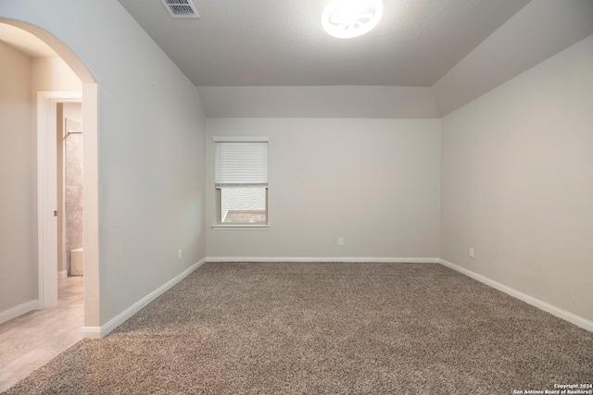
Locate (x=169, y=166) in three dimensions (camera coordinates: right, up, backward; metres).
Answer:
(-1.55, 0.37, -2.87)

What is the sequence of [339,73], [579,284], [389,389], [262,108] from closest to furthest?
[389,389], [579,284], [339,73], [262,108]

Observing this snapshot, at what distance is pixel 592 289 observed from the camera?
1966mm

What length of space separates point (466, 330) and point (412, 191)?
252cm

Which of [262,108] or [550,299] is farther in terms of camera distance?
[262,108]

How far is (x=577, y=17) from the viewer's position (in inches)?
75.5

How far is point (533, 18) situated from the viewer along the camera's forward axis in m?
2.07

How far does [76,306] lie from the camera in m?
2.44

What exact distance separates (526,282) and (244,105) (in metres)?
4.32

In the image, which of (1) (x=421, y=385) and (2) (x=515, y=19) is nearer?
(1) (x=421, y=385)

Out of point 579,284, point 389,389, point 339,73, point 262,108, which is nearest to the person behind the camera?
point 389,389

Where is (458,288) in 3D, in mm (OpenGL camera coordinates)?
(1976, -1109, -2885)

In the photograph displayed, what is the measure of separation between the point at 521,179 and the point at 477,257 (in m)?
1.18

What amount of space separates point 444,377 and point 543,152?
95.1 inches

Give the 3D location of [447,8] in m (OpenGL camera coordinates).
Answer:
(1.32, 1.66, -2.08)

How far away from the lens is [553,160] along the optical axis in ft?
7.49

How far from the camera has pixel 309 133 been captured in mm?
4090

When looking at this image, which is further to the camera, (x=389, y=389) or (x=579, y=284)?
(x=579, y=284)

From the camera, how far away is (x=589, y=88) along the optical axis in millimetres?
2010

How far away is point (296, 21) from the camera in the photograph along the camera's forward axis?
2242 mm

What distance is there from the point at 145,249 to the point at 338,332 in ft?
6.58

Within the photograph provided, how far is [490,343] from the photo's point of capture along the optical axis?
69.9 inches

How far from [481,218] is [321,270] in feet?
7.54
